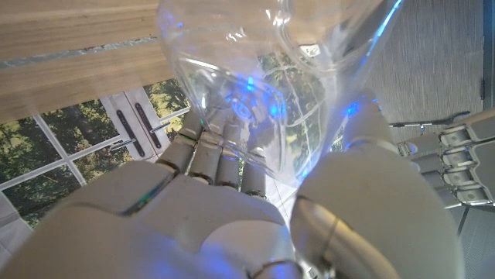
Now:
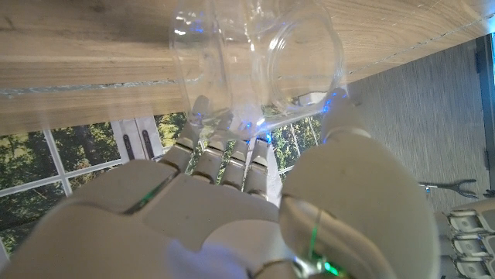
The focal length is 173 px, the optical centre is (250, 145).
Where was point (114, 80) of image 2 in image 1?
[93, 43]
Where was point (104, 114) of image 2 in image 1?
[90, 89]
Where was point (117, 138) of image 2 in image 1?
[110, 115]
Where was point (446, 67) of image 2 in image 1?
out of view
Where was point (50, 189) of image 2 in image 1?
[58, 173]
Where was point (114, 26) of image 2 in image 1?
out of view
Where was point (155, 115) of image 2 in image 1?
[145, 86]
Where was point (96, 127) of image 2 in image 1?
[86, 106]
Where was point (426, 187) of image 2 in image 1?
[421, 126]
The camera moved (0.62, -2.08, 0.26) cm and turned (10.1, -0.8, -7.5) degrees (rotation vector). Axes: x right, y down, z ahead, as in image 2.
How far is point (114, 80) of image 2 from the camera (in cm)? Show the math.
In image 1: (93, 43)
Lens distortion: small, but non-square pixels can throw off triangulation
Depth by eye ≈ 23.4 cm
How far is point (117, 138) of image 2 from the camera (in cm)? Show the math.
In image 1: (110, 115)
Lens distortion: small
Without the rotation = (110, 115) rotated by (-10.1, 0.8, 7.5) degrees = (120, 129)
Parallax in y = 129 - 138 = -9 px, too small to triangulate
Depth by eye ≈ 45.3 cm
